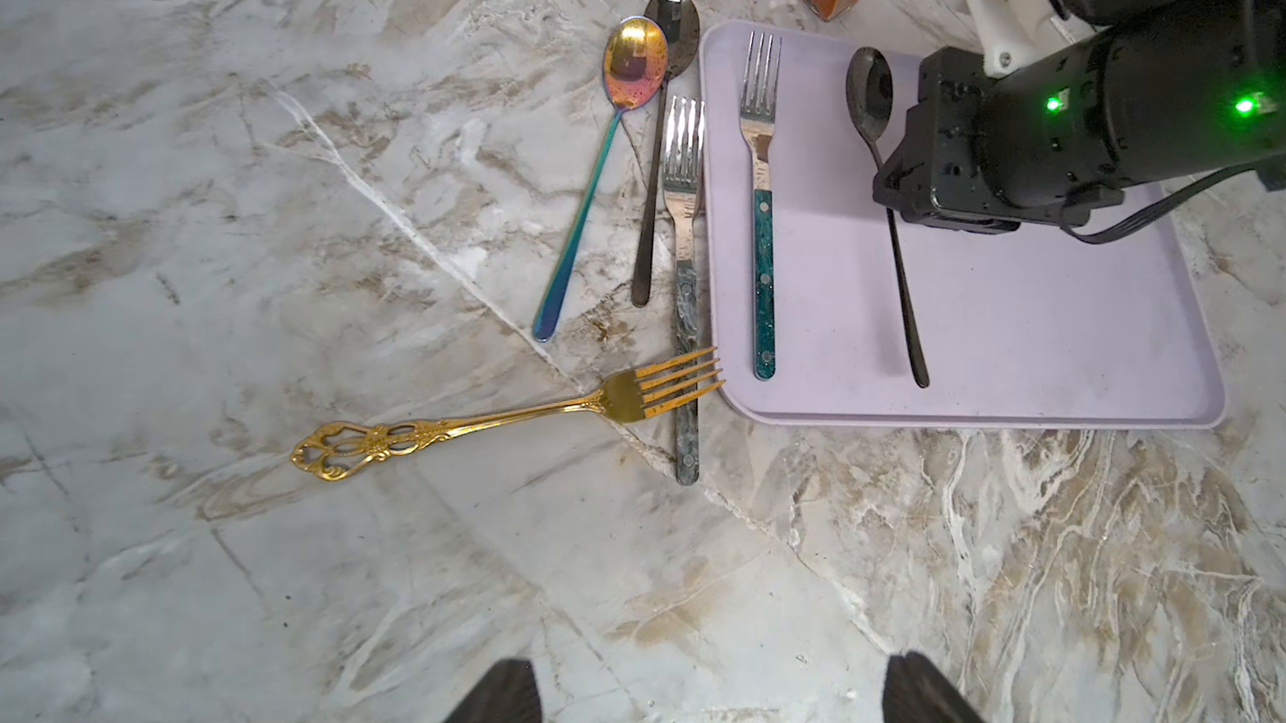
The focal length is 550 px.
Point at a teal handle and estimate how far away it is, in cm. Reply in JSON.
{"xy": [548, 315], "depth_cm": 29.8}
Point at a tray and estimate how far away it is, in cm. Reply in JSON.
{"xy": [1063, 332], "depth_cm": 38.5}
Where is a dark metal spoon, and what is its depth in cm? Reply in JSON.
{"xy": [871, 92], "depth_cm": 35.4}
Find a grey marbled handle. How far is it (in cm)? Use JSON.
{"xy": [685, 324], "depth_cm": 31.0}
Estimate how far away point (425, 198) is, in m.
0.301
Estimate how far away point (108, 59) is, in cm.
28.1
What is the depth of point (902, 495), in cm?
32.1
